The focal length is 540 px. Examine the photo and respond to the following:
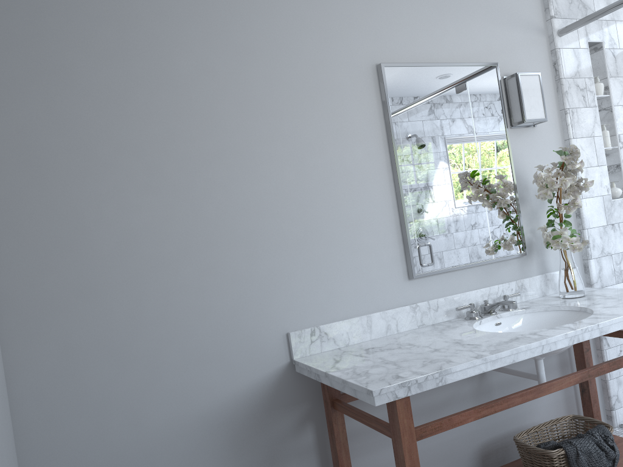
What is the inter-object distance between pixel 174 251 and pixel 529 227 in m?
1.79

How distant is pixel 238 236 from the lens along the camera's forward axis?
212 centimetres

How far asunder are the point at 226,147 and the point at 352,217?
617mm

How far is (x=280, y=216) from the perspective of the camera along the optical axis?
2.20 m

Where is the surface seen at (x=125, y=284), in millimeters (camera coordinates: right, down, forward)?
(-668, 183, 1939)

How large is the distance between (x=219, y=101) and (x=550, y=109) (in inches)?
70.9

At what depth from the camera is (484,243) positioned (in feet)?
8.50

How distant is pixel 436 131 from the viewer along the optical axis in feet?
8.26

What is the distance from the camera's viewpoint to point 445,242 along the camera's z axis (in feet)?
8.19

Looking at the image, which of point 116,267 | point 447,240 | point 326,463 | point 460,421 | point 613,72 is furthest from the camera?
point 613,72

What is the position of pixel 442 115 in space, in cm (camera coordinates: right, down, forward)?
(62, -56, 254)

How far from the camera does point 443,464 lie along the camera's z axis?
2.44m

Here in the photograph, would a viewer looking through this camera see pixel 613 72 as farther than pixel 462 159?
Yes

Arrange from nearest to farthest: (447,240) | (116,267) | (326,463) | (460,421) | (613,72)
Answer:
1. (460,421)
2. (116,267)
3. (326,463)
4. (447,240)
5. (613,72)

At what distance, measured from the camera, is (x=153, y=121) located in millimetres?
2016

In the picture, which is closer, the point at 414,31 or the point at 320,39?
the point at 320,39

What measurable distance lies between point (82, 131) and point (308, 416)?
1393 mm

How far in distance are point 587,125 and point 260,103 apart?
485cm

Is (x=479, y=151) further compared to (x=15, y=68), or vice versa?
(x=479, y=151)

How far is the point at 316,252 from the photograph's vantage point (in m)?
2.25

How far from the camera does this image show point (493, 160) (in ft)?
8.68

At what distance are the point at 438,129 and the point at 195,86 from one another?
3.72 ft

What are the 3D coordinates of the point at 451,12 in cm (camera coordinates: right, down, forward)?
(68, -108, 263)
